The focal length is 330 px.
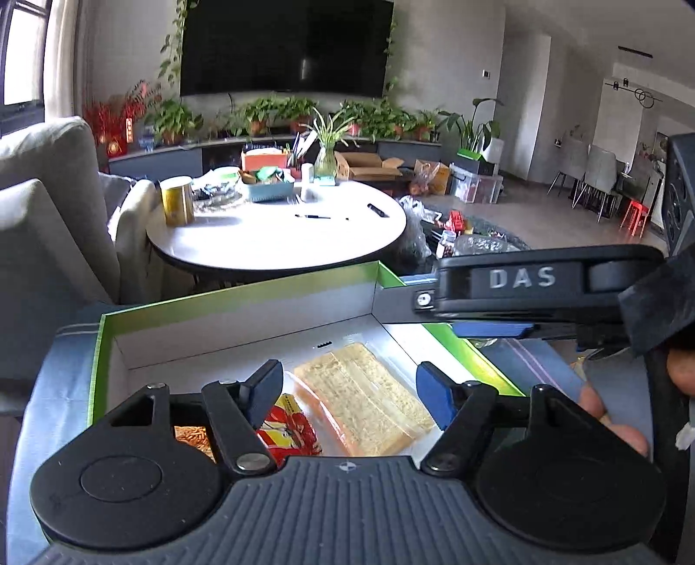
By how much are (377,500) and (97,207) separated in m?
0.543

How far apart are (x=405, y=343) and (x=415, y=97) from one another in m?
2.748

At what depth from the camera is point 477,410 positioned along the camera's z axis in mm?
84

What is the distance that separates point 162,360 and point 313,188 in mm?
858

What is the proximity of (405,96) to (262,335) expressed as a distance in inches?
106.97

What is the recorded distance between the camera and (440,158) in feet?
8.473

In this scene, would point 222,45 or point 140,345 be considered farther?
point 222,45

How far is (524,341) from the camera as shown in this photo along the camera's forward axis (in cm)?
33.0

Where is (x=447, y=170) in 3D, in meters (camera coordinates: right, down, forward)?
(0.792, -0.967, 2.389)

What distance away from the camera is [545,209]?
9.321 feet

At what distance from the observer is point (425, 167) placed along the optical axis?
2.381 metres

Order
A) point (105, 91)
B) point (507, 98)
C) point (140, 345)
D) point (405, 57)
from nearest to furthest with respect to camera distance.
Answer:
1. point (140, 345)
2. point (105, 91)
3. point (405, 57)
4. point (507, 98)

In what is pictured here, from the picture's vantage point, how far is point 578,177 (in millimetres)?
3125

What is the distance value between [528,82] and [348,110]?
2701 mm

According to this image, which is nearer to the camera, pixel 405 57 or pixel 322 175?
pixel 322 175

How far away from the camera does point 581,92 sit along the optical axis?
3.083 meters

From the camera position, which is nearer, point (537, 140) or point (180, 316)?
point (180, 316)

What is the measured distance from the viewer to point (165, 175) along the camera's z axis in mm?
1756

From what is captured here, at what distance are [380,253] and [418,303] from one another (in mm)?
579

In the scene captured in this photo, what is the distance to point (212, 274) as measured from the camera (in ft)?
1.944

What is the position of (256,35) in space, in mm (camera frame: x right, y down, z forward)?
(-619, -1725, 1635)

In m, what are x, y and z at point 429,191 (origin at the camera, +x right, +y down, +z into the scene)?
(0.653, -0.797, 2.470)

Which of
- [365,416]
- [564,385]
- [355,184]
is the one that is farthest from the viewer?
[355,184]
